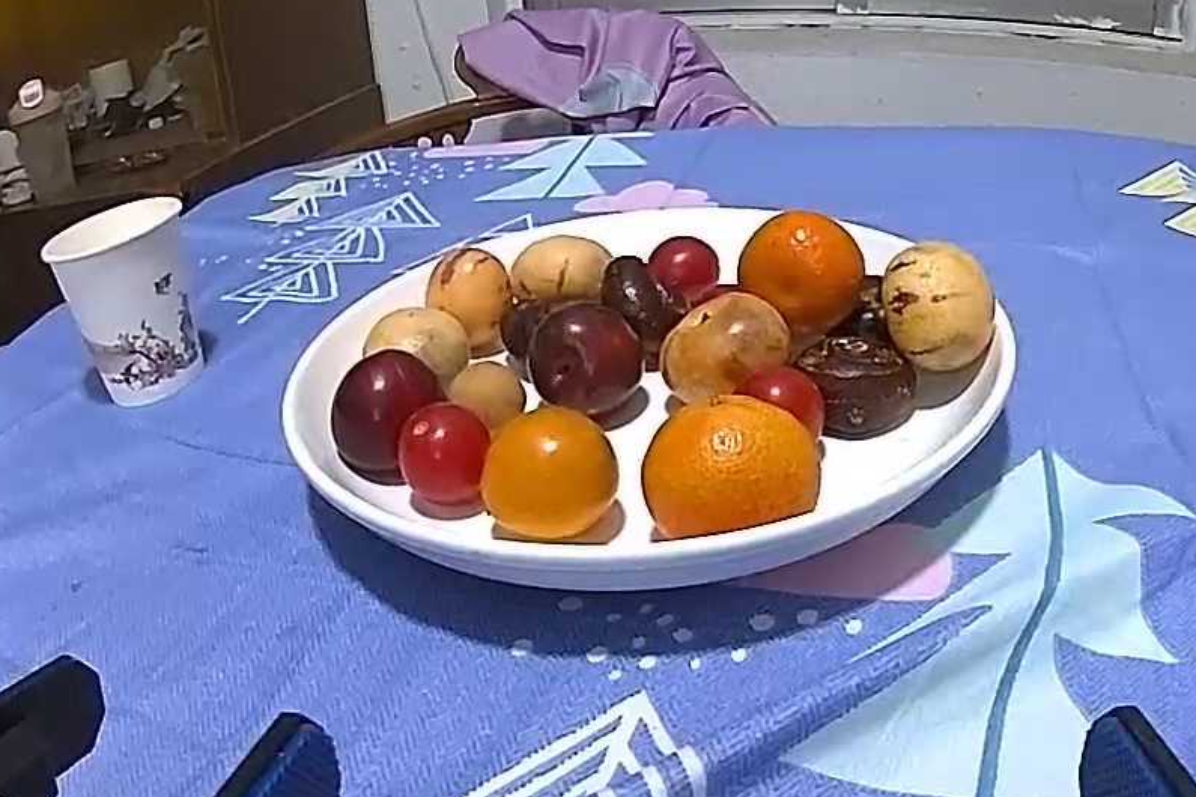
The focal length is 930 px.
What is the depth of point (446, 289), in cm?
35.2
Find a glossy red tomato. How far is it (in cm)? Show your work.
Pixel: (444, 447)
Opposite edges: (432, 505), (450, 401)
Apparent size = √((450 − 432)² + (505 − 401)²) = 106 px
Physical size ≈ 3.2 cm
Depth = focal length × physical size / apparent size = 930 × 3.2 / 106 = 28.1 cm
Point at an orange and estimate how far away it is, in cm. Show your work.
Pixel: (736, 460)
Opposite edges: (641, 482), (815, 445)
Apparent size = √((815 − 641)² + (482 − 445)²) = 178 px
Physical size ≈ 4.6 cm
Depth = focal length × physical size / apparent size = 930 × 4.6 / 178 = 24.0 cm
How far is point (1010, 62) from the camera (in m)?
1.289
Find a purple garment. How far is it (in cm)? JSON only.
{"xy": [602, 68], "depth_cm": 112.1}
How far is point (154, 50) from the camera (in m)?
1.358
